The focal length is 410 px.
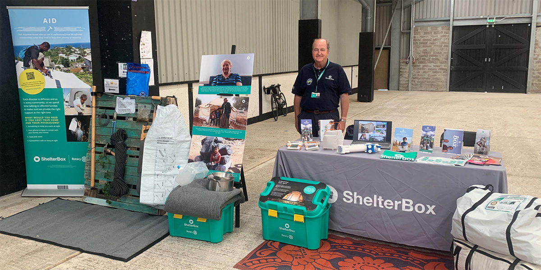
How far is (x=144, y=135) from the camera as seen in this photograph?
379 cm

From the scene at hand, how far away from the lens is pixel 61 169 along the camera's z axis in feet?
13.9

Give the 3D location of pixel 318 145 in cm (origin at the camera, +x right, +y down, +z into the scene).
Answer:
(39, 8, 335)

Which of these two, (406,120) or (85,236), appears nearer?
(85,236)

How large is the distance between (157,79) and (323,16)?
937 cm

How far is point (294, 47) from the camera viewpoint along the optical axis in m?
10.8

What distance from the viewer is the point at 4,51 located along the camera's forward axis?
4.09 metres

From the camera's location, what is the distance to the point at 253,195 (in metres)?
4.29

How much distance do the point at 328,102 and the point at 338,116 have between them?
0.68 ft

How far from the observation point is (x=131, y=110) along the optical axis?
12.7 feet

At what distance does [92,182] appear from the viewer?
12.9 feet

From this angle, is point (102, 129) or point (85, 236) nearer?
point (85, 236)

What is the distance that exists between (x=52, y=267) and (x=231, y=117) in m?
1.76

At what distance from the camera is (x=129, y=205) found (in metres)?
3.81

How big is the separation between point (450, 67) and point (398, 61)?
2202 millimetres

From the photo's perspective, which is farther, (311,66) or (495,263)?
(311,66)

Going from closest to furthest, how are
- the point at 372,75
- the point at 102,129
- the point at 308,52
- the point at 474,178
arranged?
the point at 474,178 → the point at 102,129 → the point at 308,52 → the point at 372,75

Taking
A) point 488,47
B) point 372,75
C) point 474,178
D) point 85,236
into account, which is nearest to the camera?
point 474,178

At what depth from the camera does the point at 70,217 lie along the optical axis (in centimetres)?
364

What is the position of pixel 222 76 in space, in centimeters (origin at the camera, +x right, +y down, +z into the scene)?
(-43, -53, 367)

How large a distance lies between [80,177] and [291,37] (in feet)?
24.3

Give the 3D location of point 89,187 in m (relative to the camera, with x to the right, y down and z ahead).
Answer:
(-1.76, 0.51, 3.97)

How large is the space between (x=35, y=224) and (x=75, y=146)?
0.99 m
